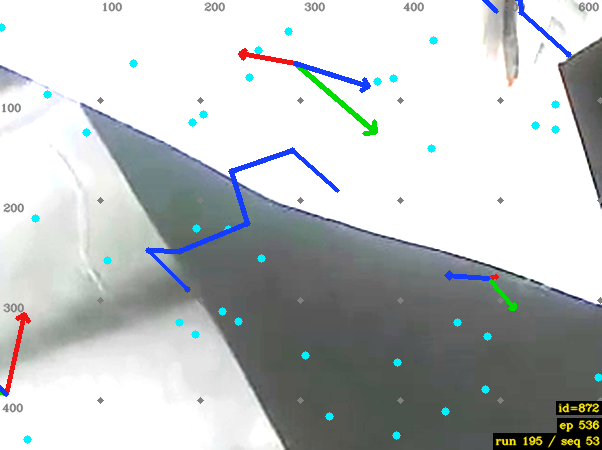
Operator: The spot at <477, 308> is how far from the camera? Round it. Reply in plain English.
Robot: The camera sees the spot at <477, 308> at a depth of 0.38 meters.
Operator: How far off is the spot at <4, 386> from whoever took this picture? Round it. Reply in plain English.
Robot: The spot at <4, 386> appears at a camera distance of 0.58 meters.
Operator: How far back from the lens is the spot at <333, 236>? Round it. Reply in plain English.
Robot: The spot at <333, 236> sits 0.41 meters from the camera.
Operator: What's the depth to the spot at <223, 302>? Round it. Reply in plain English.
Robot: The distance from the camera to the spot at <223, 302> is 0.46 meters.
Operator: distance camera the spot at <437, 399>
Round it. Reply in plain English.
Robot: The depth of the spot at <437, 399> is 0.41 meters.
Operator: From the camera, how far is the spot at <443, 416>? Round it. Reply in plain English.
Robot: Measured from the camera, the spot at <443, 416> is 0.41 meters away.
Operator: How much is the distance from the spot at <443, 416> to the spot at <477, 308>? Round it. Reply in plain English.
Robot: Taking depth into account, the spot at <443, 416> and the spot at <477, 308> are 0.06 meters apart.
